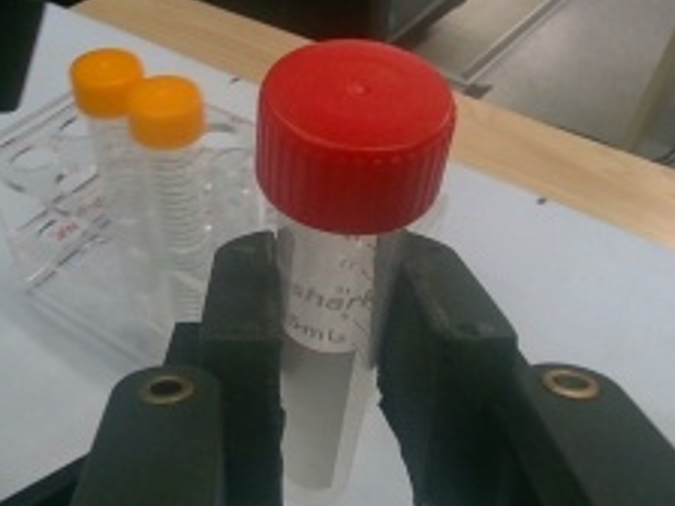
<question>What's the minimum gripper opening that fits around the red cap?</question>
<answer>19 millimeters</answer>
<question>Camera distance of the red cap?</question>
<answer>63 millimeters</answer>
